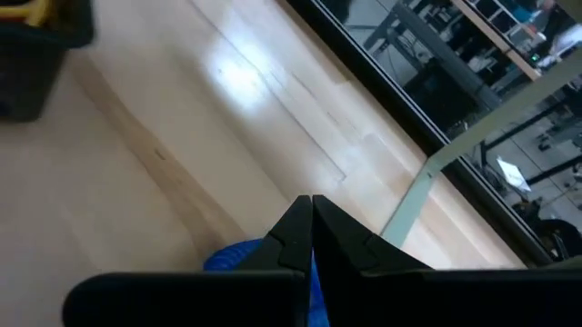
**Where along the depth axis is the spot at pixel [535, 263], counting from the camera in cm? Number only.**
27.0

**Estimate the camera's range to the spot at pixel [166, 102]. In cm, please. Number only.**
15.4

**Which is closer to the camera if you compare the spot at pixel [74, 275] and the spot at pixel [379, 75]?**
spot at pixel [74, 275]

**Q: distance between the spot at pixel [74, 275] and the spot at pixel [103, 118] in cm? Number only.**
6.8

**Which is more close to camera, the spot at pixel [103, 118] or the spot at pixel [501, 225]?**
spot at pixel [103, 118]

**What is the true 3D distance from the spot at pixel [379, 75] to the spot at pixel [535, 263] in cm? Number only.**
22.8

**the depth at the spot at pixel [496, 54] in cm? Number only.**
223.0

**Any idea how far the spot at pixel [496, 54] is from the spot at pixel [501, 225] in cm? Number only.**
254.4

